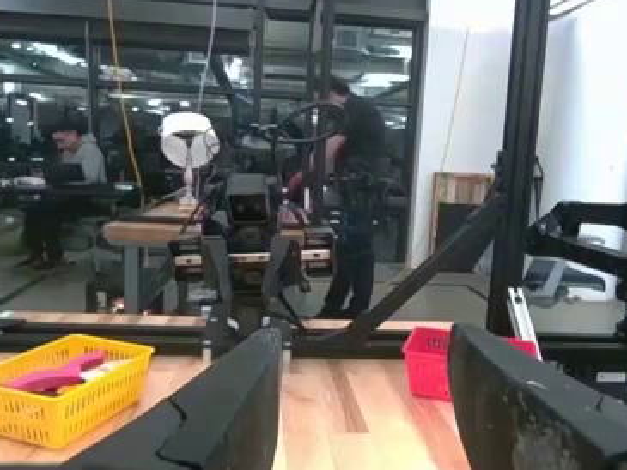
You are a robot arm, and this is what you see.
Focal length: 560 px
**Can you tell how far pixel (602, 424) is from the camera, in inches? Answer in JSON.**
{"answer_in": 2.6}

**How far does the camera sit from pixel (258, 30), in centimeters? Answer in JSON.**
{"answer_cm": 425.3}

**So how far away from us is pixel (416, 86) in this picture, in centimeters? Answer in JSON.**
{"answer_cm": 457.3}

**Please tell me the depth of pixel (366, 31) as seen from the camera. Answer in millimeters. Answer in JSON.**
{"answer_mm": 4547}

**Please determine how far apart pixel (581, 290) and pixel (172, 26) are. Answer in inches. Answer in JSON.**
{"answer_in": 138.3}

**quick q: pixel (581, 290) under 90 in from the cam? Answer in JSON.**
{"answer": false}

